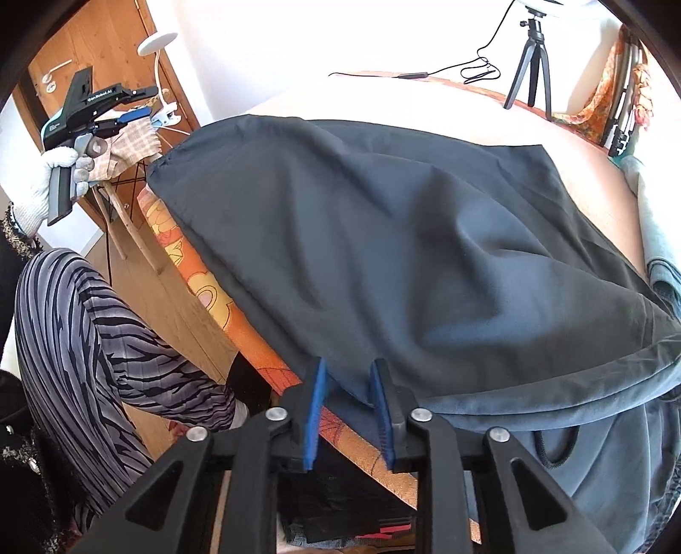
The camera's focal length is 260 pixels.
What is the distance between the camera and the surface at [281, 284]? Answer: 160 millimetres
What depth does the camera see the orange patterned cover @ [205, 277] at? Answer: 196 millimetres
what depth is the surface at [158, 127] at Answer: 554 millimetres
